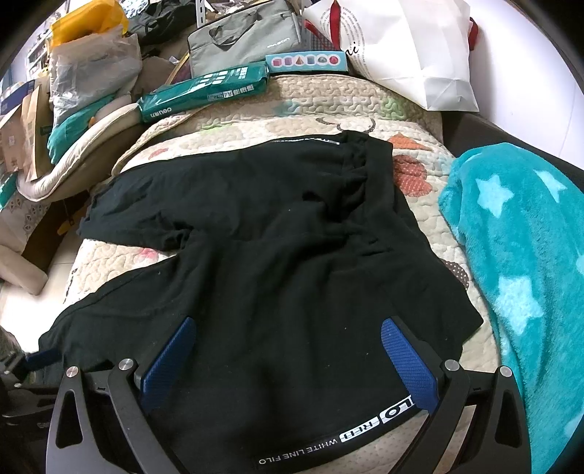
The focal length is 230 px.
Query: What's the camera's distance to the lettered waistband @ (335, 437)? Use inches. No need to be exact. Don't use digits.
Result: four inches
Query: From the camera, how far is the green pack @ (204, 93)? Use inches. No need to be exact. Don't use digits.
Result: fifteen inches
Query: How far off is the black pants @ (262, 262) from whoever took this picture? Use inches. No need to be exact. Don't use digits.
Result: eight inches
